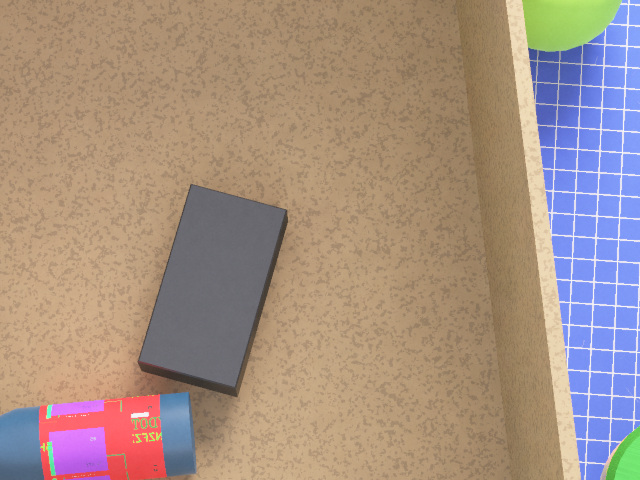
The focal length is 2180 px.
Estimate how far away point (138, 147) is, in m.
1.194
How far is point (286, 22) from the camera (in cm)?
121.1
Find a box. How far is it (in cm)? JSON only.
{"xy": [213, 290], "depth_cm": 114.6}
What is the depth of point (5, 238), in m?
1.183
